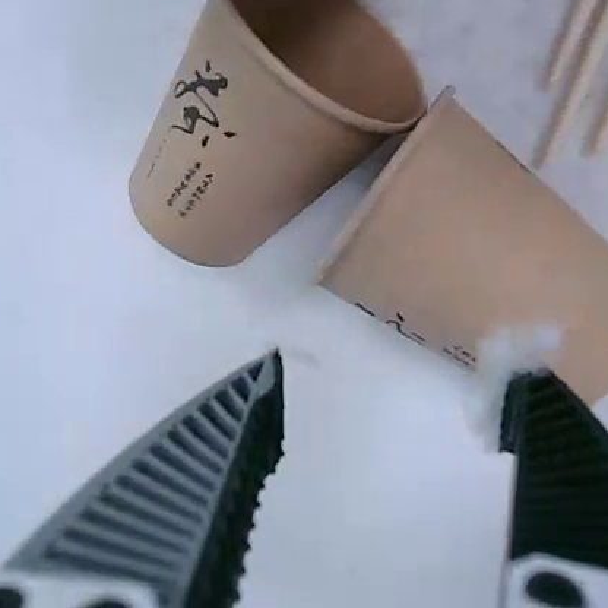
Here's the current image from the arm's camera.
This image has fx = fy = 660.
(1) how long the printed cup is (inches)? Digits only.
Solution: 3.8
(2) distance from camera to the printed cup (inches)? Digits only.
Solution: 7.2
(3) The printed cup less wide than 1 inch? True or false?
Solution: false
